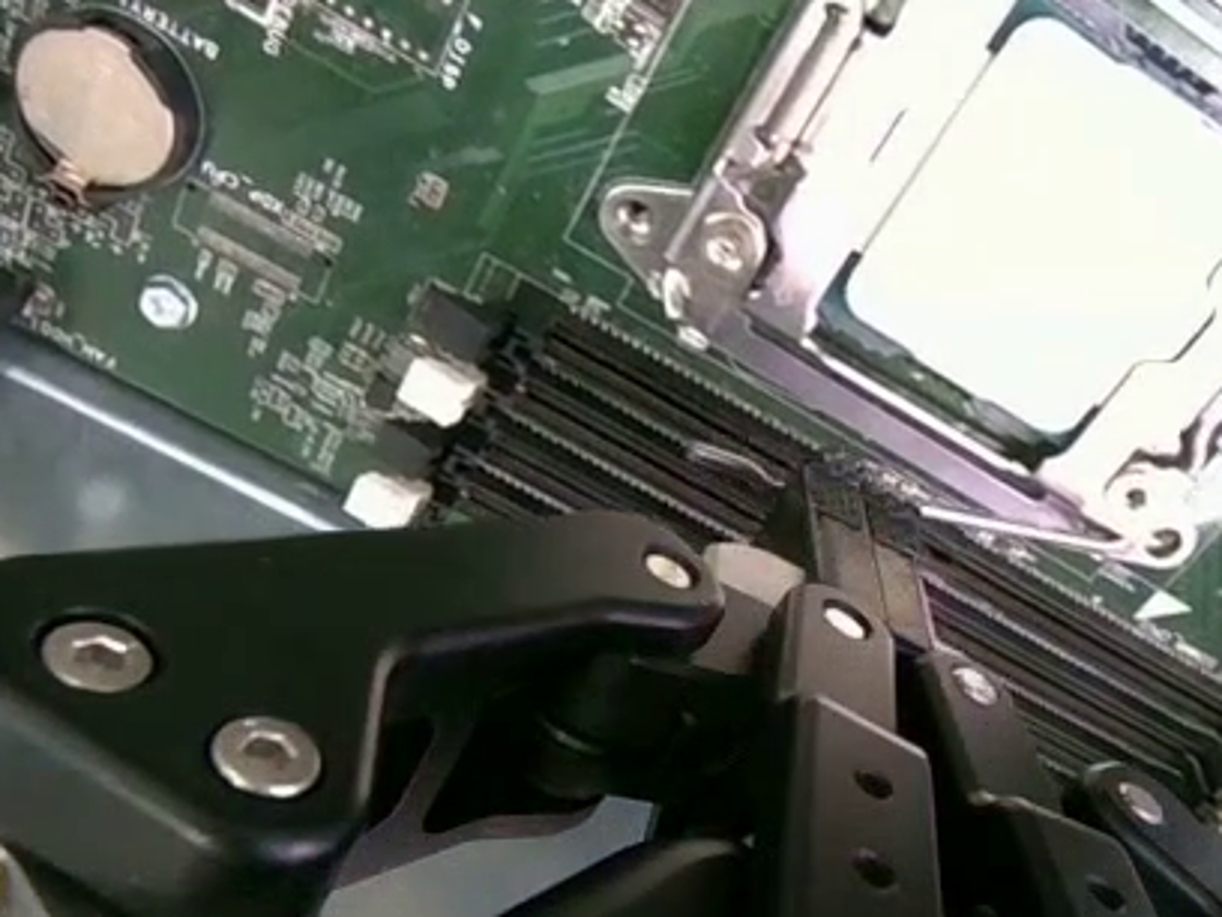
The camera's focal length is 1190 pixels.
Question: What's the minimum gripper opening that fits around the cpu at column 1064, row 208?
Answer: 4.3 centimeters

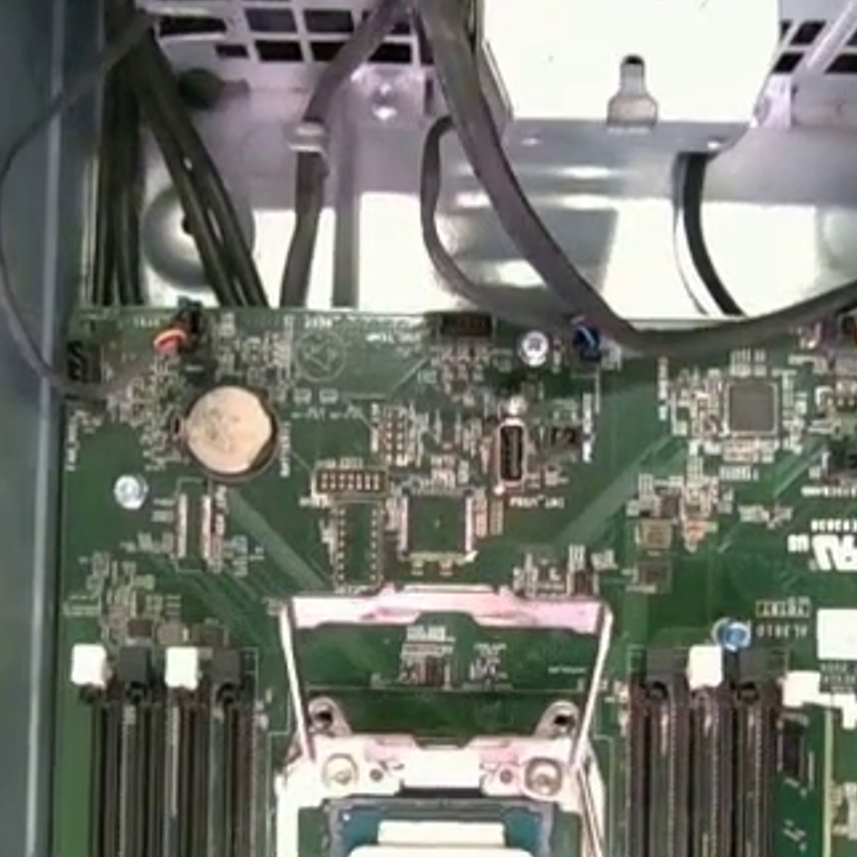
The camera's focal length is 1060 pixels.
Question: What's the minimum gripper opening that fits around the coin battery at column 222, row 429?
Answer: 2.2 centimeters

